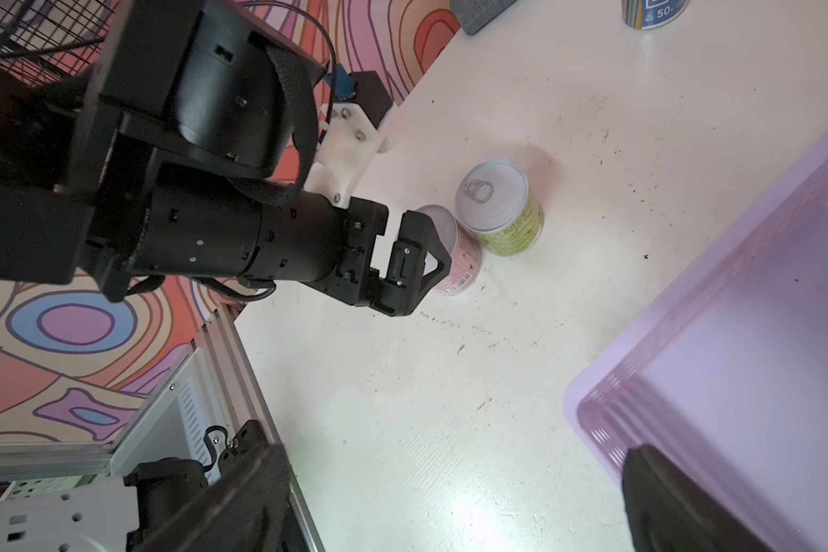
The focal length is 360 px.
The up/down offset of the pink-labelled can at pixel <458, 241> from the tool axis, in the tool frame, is 5 centimetres down.
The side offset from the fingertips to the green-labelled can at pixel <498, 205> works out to 3 centimetres to the right.
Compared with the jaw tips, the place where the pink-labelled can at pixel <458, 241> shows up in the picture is higher.
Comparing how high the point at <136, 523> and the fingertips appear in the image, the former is lower.
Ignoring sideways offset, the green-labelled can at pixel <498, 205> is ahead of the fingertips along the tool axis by 27 centimetres.
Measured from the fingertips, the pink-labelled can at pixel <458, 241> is 27 centimetres away.
